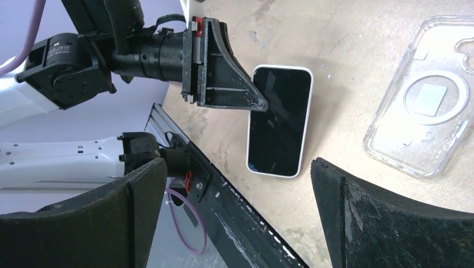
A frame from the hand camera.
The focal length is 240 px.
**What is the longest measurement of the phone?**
My estimate is 152 millimeters.

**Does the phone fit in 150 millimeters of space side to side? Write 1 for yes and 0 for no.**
1

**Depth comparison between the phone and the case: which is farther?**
The phone is deeper.

